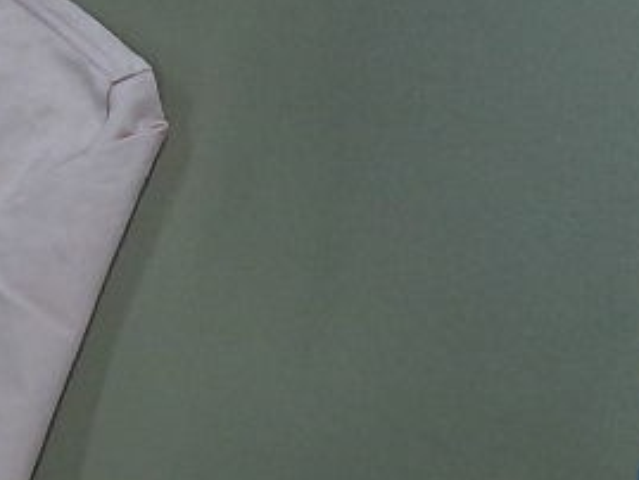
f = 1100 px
Prompt: Say the depth of the shoulder at x=22, y=81. [centimeters] No need to be exact. Tell me briefly.
Response: Around 40 cm.

Prompt: Give the depth of the spot at pixel x=597, y=379 relative to the camera. [centimeters] No need to be exact. Tell me briefly.
Response: Approximately 33 cm.

Prompt: If you measured from the camera, would the spot at pixel x=538, y=469 or the spot at pixel x=10, y=27 be closer? Tell me briefly.
Response: The spot at pixel x=538, y=469 is closer to the camera.

